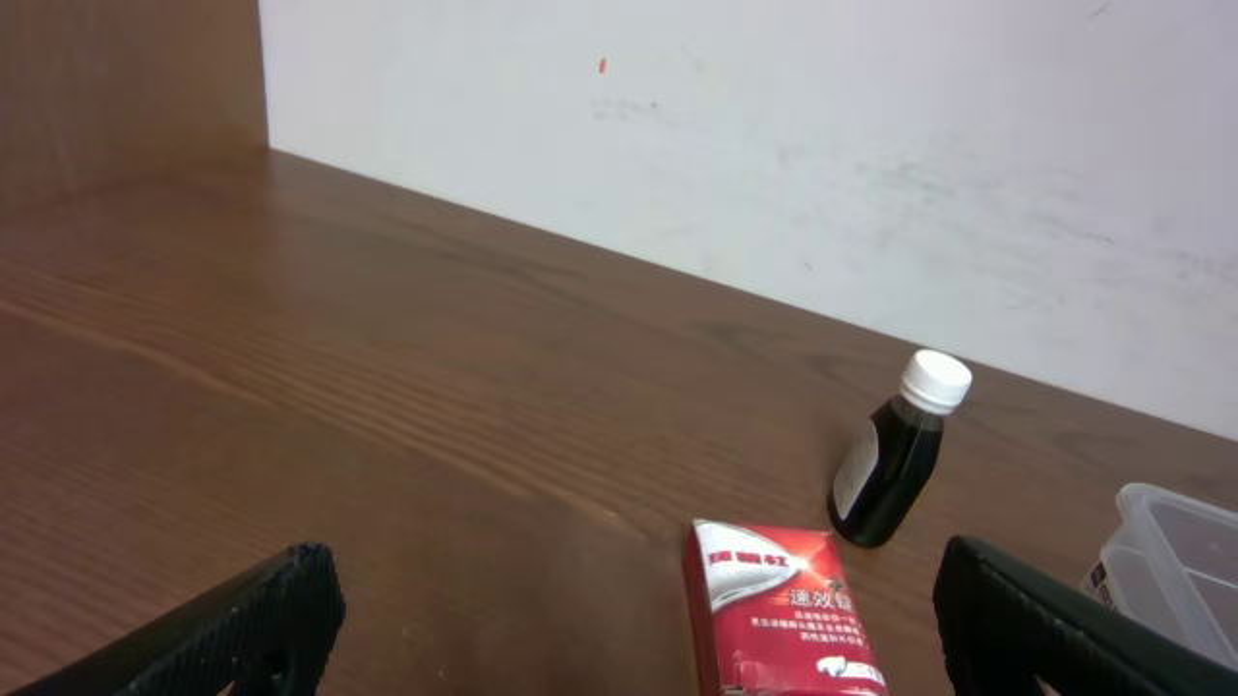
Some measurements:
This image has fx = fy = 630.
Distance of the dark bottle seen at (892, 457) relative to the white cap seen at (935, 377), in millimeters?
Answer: They're about 48 millimeters apart.
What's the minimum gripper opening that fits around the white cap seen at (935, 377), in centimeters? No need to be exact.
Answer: I'd estimate 3 centimeters.
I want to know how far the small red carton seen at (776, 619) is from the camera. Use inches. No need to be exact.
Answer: The camera is 10 inches from the small red carton seen at (776, 619).
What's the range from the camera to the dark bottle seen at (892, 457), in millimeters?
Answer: Maybe 328 millimeters.
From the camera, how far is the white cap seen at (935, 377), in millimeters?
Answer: Around 308 millimeters.
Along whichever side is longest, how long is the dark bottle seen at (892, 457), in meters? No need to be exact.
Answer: close to 0.12 meters
